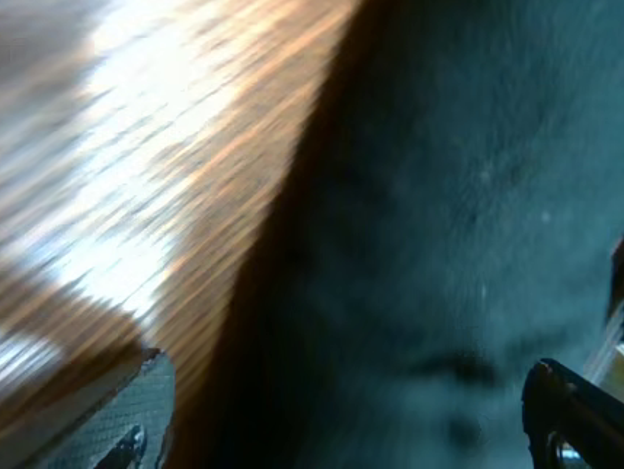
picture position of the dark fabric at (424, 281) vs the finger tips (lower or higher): higher
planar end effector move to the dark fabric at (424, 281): 17 mm right, 10 mm up
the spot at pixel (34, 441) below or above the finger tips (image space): below
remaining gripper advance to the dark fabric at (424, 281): 19 mm
